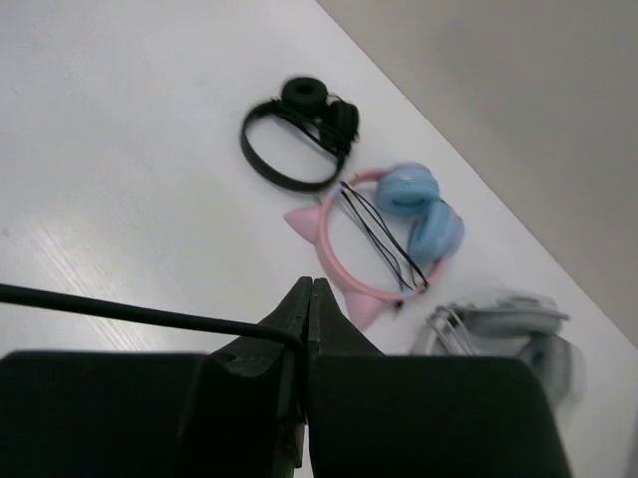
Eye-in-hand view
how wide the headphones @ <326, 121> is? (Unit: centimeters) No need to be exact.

14 centimeters

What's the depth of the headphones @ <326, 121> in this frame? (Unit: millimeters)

548 millimeters

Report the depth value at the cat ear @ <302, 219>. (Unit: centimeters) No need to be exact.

49 centimeters

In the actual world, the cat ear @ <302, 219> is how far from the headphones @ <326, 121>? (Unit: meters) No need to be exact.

0.15 meters

